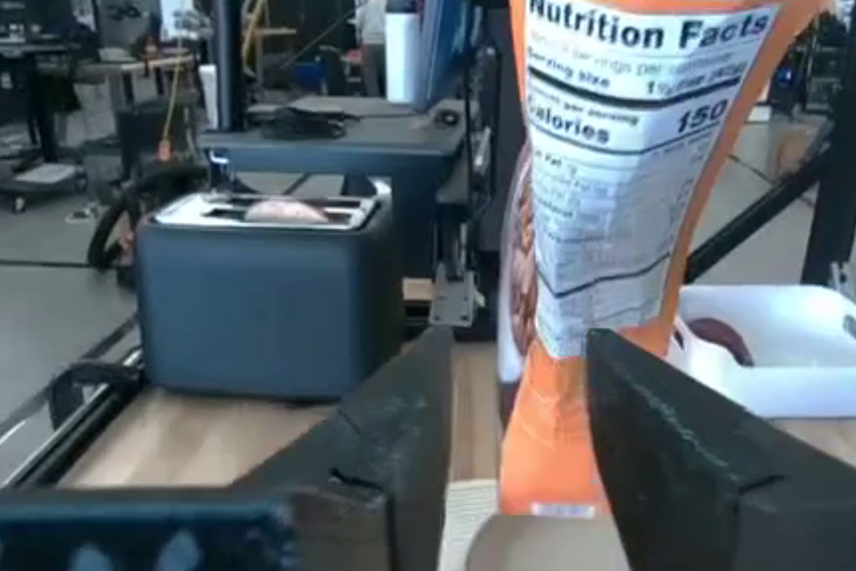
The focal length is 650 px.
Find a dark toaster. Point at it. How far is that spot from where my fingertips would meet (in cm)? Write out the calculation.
Where the fingertips would meet: at (521, 355), depth: about 11.0 cm
Dark toaster: at (267, 285), depth: about 56.8 cm
Forward = object depth - fingertip depth = 56.8 - 11.0 = 45.8 cm
Right of the fingertips: about -18.1 cm
Down from the fingertips: about 1.8 cm
Straight-line distance = sqrt(forward^2 + right^2 + down^2) = sqrt(45.8^2 + (-18.1)^2 + 1.8^2) = 49.3 cm
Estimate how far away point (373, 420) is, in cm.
7.2
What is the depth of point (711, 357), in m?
0.574
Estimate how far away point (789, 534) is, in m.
0.050
